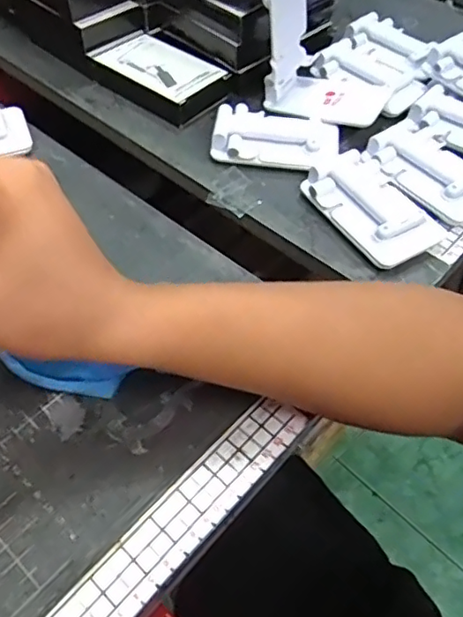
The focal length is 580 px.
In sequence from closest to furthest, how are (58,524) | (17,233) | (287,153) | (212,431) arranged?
(17,233), (58,524), (212,431), (287,153)

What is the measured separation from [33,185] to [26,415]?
0.154m

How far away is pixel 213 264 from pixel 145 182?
0.228m

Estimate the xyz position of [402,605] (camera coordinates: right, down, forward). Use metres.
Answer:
(0.148, 0.255, 0.522)

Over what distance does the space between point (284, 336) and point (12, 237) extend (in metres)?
0.140

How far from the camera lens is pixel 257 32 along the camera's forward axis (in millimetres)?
531

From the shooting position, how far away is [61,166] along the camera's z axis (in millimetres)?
497

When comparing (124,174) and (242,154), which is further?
(124,174)

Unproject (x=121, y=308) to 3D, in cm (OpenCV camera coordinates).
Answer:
(-5.4, -0.1, 28.4)

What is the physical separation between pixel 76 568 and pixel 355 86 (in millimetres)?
456

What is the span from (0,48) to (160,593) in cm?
56.8

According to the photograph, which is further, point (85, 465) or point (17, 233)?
point (85, 465)

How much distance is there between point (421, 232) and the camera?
434 millimetres

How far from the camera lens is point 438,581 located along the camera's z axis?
1.085 m

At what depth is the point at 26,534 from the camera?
316 millimetres

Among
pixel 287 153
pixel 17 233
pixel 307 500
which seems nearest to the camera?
pixel 17 233

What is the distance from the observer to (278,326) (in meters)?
0.301

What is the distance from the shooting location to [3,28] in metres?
0.640

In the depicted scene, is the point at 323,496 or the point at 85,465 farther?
the point at 323,496

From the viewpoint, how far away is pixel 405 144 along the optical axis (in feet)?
1.598

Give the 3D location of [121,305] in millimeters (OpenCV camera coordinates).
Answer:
(-54, -2, 285)

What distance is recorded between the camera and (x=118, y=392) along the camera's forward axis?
1.195 ft

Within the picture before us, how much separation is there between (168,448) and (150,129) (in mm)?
308
